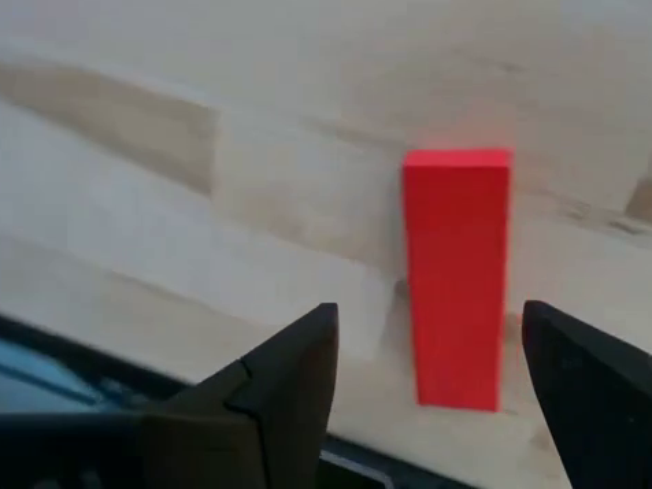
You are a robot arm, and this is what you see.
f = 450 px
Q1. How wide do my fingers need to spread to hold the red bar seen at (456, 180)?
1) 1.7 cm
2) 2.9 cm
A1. 2

